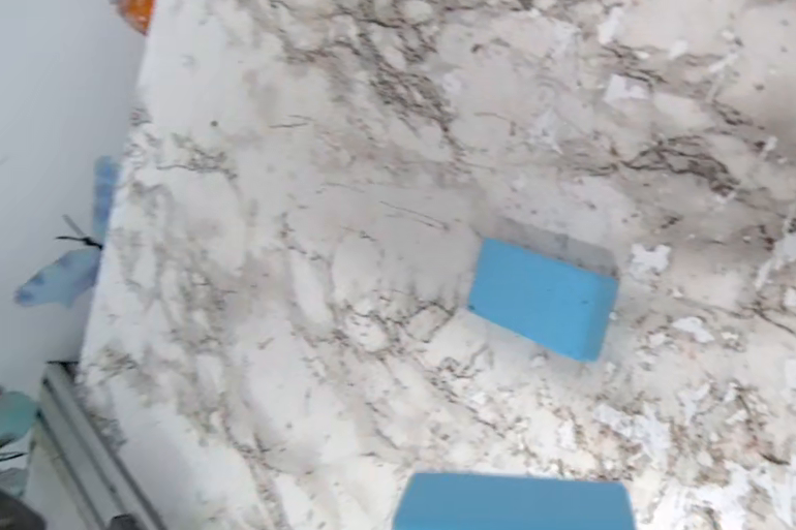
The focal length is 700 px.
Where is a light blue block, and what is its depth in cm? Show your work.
Location: (541, 297)
Edge pixels: (528, 336), (554, 259)
Span in the image = √((554 − 528)² + (336 − 259)²) = 81 px
Actual span ≈ 2.8 cm
Depth = focal length × actual span / span in the image = 700 × 2.8 / 81 = 24.2 cm
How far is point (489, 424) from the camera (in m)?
0.29
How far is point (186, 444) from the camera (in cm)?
45.6
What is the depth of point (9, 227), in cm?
58.3
